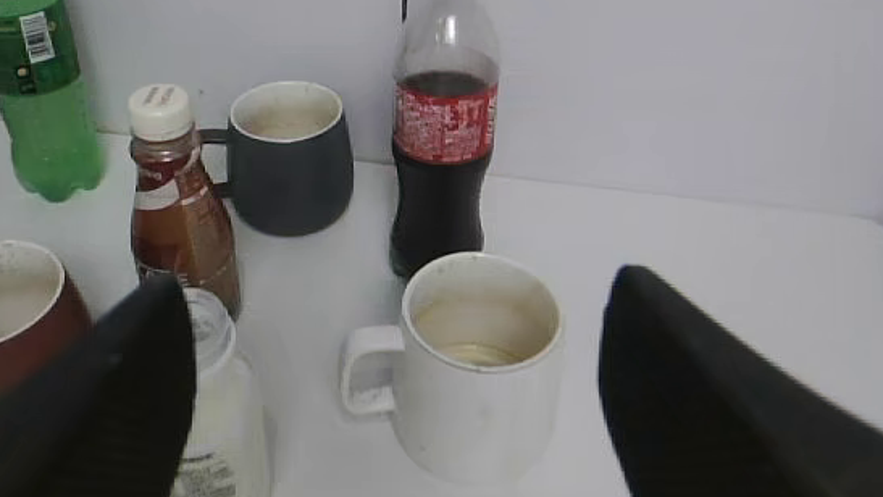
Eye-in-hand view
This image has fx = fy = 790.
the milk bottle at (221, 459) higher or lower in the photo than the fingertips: lower
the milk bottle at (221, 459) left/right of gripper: left
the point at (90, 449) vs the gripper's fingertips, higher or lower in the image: lower
